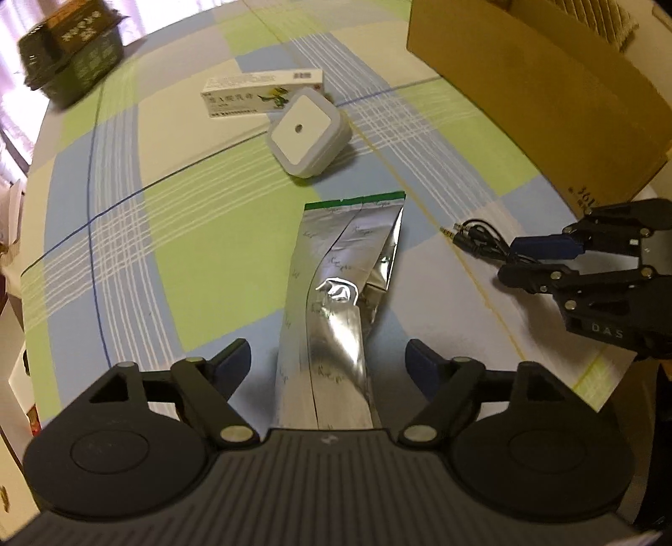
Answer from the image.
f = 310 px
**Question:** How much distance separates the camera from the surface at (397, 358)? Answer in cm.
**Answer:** Relative to the camera, the surface at (397, 358) sits at a depth of 20.1 centimetres.

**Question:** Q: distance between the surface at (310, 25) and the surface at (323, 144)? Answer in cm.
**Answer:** From the surface at (310, 25) to the surface at (323, 144) it is 31.7 centimetres.

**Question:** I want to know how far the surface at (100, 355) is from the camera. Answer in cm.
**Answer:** From the viewpoint of this photo, the surface at (100, 355) is 20.0 centimetres away.

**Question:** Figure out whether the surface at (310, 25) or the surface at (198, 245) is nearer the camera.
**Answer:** Looking at the surface at (198, 245) and the surface at (310, 25), what sits nearer the lens is the surface at (198, 245).

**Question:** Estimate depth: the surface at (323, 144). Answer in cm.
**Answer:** The surface at (323, 144) lies at roughly 22.4 centimetres from the camera.

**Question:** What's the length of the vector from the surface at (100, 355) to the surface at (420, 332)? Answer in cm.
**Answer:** Going straight from the surface at (100, 355) to the surface at (420, 332) covers 25.4 centimetres.

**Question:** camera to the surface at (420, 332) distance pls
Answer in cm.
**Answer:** The surface at (420, 332) sits 20.7 centimetres from the camera.

